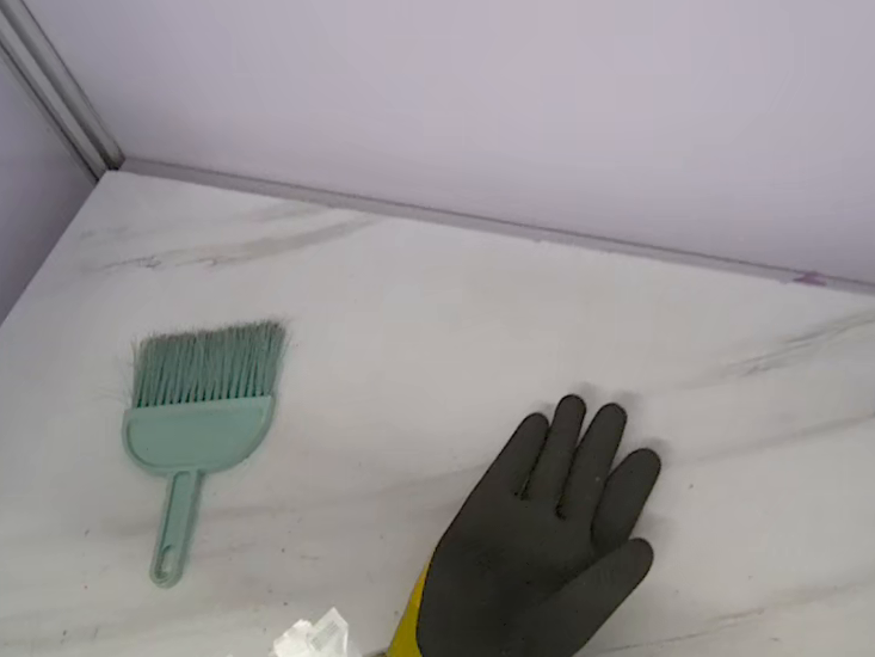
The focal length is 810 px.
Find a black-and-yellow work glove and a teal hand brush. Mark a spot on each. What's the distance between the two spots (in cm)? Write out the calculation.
Black-and-yellow work glove: pixel (538, 558), depth ≈ 46.7 cm
Teal hand brush: pixel (197, 419), depth ≈ 59.2 cm
Difference across the image ≈ 24.3 cm
Depth difference = 59.2 − 46.7 = 12.5 cm
Straight-line distance = √(difference across the image² + depth difference²) = √(24.3² + 12.5²) = 27.3 cm
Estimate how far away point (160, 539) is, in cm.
55.3
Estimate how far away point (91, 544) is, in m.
0.574
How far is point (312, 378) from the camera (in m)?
0.594
